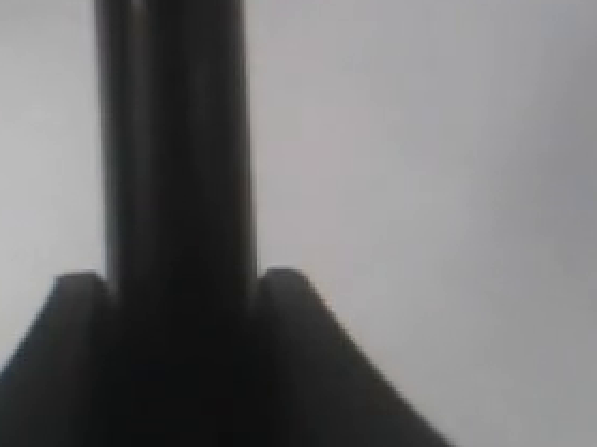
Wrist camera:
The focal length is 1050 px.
Operator: Estimate depth: pixel [264, 247].
Robot: Its depth is about 20.9 cm.
Operator: Figure out the depth difference between pixel [75, 152] and the closer pixel [135, 67]
Robot: Estimated 10.2 cm.
Operator: For this image, determine the depth of pixel [50, 90].
Robot: Pixel [50, 90] sits about 20.3 cm away.
Operator: Check whether the distance from the camera to pixel [403, 1] is below 47 cm. (yes/no)
Robot: Yes.
Operator: Roughly how far is pixel [403, 1] from pixel [22, 430] in the actual scene?
Robot: Straight line: 12.4 cm.
Operator: Less than 20 cm from the camera: is that where pixel [22, 430] is? (yes/no)
Robot: Yes.
Operator: Let me know the depth of pixel [95, 291].
Robot: About 11.6 cm.
Operator: I need the actual distance from pixel [50, 90] to pixel [95, 291], not the on-screen one.
Robot: Around 9.7 cm, point to point.
